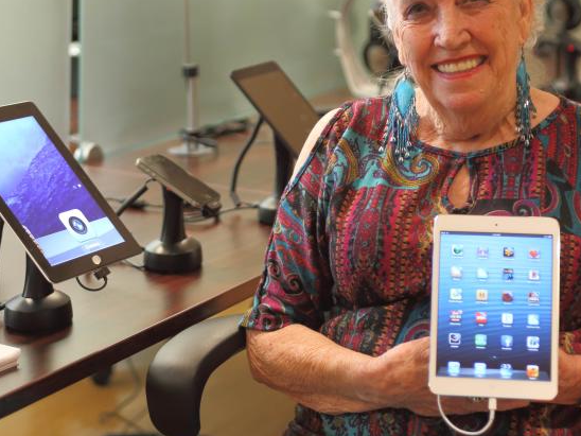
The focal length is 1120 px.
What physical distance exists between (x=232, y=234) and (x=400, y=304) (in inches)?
18.7

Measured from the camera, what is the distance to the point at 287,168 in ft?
6.42

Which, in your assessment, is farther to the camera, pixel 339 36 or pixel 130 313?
pixel 339 36

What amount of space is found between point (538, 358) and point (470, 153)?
0.34 metres

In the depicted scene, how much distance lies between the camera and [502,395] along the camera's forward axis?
4.18 feet

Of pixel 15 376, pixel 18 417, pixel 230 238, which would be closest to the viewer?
pixel 15 376

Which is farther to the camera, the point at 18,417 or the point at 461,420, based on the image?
the point at 18,417

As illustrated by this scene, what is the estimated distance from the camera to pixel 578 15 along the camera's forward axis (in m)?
3.53

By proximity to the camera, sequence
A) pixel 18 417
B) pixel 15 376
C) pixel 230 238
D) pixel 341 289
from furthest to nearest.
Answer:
1. pixel 18 417
2. pixel 230 238
3. pixel 341 289
4. pixel 15 376

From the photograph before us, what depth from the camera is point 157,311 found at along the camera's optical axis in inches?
60.6

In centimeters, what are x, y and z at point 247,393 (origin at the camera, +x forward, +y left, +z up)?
(290, 11, -45)

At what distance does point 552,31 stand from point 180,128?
155cm

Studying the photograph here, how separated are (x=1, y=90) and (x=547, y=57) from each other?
78.0 inches

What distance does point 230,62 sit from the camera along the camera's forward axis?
109 inches

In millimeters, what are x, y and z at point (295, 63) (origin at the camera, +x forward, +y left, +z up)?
(3007, -13, 416)

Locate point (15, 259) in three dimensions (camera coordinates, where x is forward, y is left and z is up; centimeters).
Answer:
(172, 42, -6)

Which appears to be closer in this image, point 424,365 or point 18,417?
point 424,365

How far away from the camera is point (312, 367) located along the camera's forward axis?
147cm

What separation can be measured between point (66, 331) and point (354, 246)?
394mm

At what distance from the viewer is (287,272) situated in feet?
5.08

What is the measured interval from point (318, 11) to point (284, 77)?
1.05 meters

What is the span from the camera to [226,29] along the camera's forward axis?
2739 mm

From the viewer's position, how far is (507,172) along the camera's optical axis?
1501 millimetres
